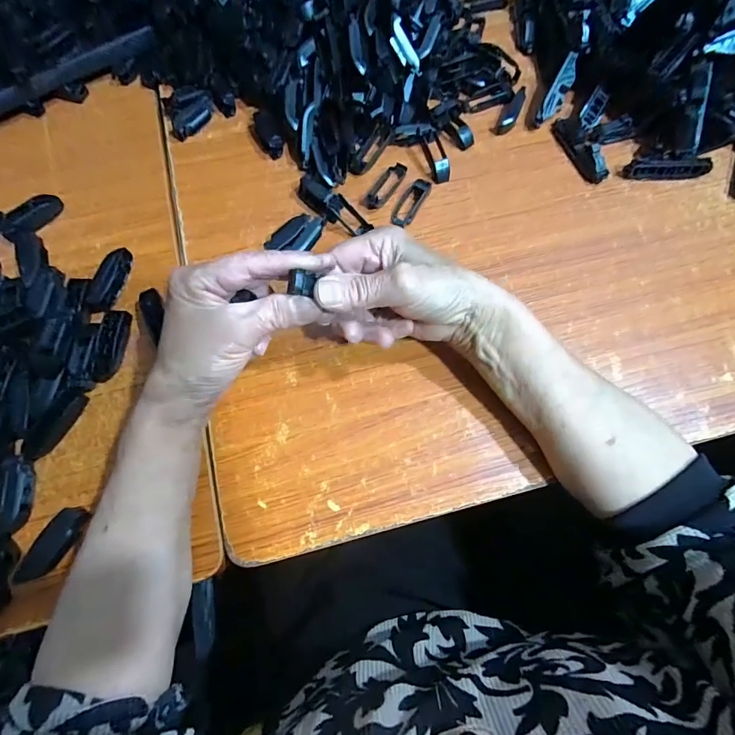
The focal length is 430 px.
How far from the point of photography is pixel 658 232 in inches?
15.42

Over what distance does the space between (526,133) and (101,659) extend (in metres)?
0.544

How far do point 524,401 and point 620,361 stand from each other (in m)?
0.115

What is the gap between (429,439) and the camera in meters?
0.331

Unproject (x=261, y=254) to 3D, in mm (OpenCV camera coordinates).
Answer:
(-67, -71, 269)

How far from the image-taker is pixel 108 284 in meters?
0.363

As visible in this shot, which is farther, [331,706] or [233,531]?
[233,531]

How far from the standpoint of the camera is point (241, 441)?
33.0 centimetres

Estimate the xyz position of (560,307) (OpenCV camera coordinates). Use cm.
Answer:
(16.6, -5.1, 36.7)

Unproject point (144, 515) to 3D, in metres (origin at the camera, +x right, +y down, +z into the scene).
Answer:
(-0.141, 0.094, 0.270)

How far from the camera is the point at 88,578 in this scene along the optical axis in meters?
0.254

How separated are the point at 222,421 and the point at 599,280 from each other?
0.345 meters

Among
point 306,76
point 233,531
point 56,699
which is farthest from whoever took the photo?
point 306,76

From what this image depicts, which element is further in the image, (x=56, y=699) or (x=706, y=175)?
(x=706, y=175)

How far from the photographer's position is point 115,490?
0.267m

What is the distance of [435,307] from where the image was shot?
0.898ft

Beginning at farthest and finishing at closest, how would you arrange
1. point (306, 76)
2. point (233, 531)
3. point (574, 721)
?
1. point (306, 76)
2. point (233, 531)
3. point (574, 721)

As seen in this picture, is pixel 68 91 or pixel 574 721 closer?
pixel 574 721

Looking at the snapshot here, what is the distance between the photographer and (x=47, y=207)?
39.6cm

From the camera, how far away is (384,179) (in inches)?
16.04

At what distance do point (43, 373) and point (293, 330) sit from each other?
7.70 inches

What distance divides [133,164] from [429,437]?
1.255 feet

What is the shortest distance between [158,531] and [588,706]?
10.13 inches
